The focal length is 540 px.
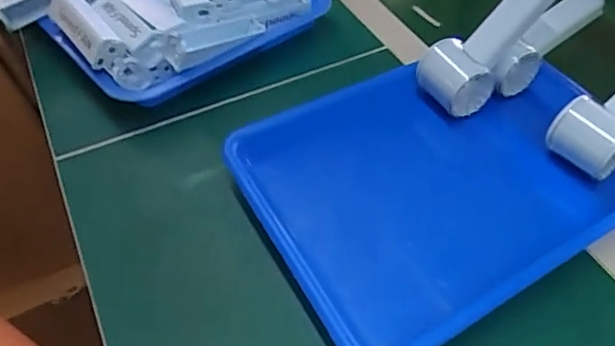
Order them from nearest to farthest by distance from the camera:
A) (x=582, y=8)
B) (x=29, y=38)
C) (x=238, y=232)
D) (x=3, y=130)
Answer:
(x=238, y=232) < (x=582, y=8) < (x=3, y=130) < (x=29, y=38)

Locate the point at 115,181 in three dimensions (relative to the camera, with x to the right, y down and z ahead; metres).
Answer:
(-0.169, 0.007, 0.512)

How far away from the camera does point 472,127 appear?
504 mm

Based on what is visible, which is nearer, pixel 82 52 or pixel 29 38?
pixel 82 52

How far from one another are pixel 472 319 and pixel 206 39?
0.374 meters

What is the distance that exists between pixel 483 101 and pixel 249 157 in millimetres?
225

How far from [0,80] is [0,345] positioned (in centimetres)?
31.0

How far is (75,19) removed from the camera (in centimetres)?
56.0

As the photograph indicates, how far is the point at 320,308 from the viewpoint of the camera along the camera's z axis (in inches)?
14.46

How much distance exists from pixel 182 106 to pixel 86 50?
3.87 inches

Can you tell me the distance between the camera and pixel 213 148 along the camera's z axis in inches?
21.46

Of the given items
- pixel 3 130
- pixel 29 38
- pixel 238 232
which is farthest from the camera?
pixel 29 38

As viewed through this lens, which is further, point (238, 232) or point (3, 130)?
point (3, 130)

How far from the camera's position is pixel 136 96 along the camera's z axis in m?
0.532

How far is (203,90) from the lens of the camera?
558mm

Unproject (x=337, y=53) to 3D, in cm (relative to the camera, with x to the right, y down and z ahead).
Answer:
(3.3, -12.8, 57.5)

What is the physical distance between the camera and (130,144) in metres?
0.540

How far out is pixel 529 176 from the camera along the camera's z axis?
0.480 metres

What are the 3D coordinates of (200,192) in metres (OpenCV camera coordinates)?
(-0.093, 0.017, 0.499)

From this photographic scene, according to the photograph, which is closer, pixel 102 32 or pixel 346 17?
pixel 102 32

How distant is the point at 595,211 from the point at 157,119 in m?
0.427

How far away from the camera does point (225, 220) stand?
18.39 inches

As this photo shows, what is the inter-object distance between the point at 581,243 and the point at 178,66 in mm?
395
